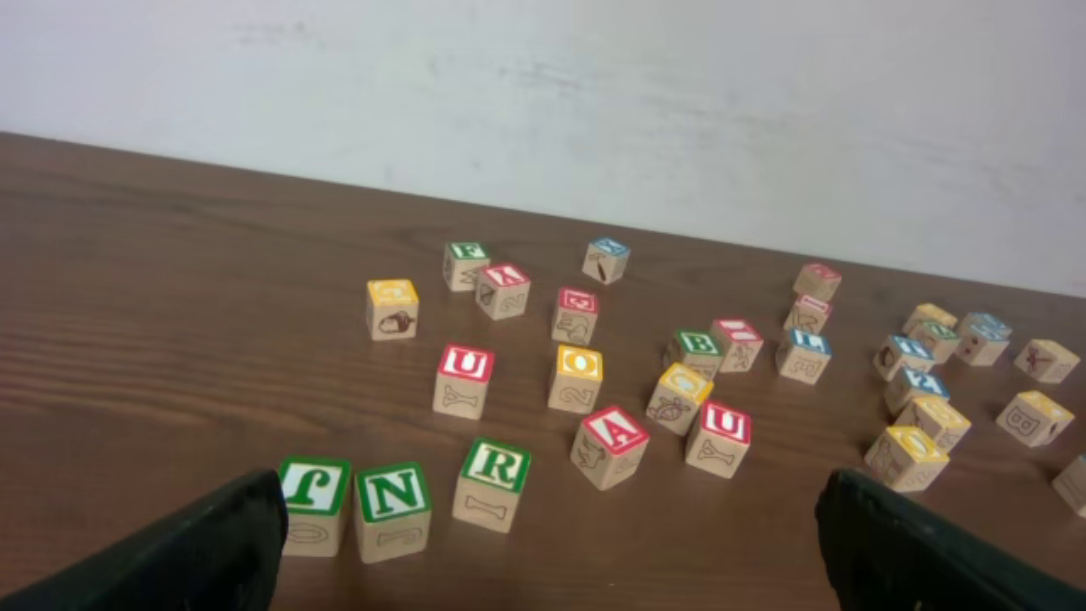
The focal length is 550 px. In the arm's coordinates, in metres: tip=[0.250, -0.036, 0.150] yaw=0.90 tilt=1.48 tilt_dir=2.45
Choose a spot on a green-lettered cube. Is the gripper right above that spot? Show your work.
Green-lettered cube: at (496, 465)
Spot straight below the gripper: below the image
Offset right in the image ≈ 0.005 m
Offset up in the image ≈ 0.126 m
Image right, in the arm's axes = (cos(yaw), sin(yaw)) = (cos(0.90), sin(0.90)) = (0.622, 0.783)
Image up, in the arm's axes = (-sin(yaw), cos(yaw)) = (-0.783, 0.622)
Move = offset right * image right + offset up * image up = 0.005 * (0.622, 0.783) + 0.126 * (-0.783, 0.622) = (-0.096, 0.082) m
New position = tip + move = (0.250, -0.036) + (-0.096, 0.082) = (0.154, 0.046) m
Length of the move = sqrt((-0.096)^2 + 0.082^2) = 0.126 m
Lined up (within 0.02 m)? 0.126 >= 0.02, so no
